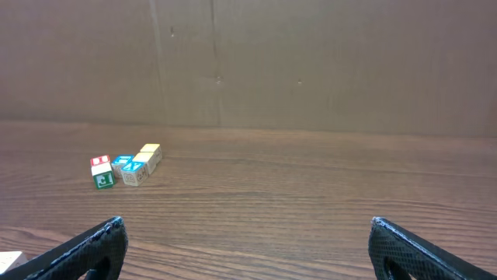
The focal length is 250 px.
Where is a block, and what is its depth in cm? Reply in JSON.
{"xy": [133, 171], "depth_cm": 42.0}
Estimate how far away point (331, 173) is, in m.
0.456
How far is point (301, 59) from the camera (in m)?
0.553
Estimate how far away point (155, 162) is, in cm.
48.4
